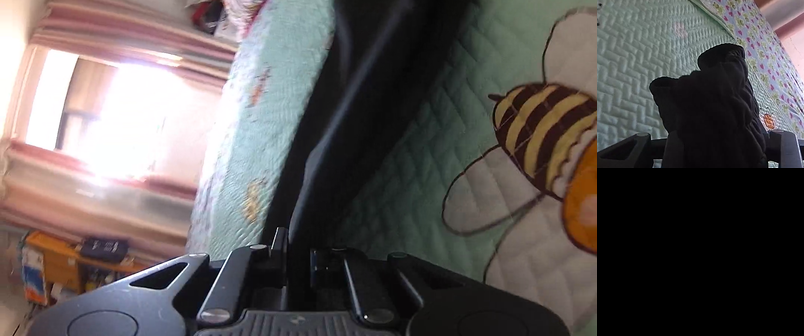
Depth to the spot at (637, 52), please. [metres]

Somewhere near 0.366 meters.

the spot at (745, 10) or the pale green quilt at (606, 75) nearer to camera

The pale green quilt at (606, 75).

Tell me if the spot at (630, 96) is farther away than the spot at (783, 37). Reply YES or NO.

NO

